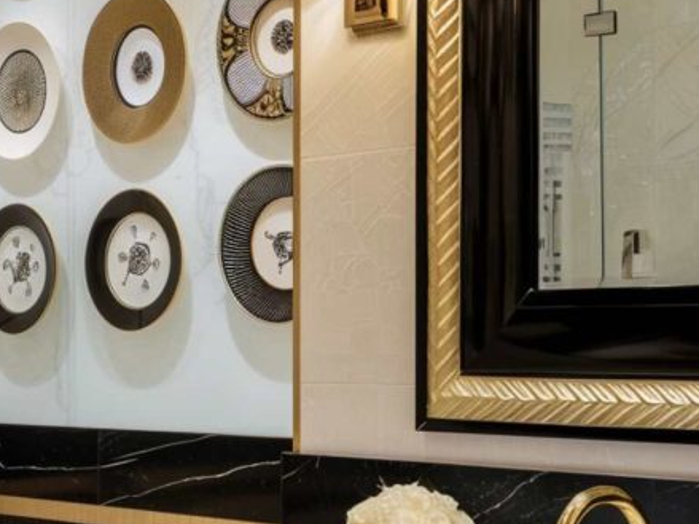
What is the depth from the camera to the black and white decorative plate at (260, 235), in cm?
254.5
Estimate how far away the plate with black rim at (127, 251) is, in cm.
280.7
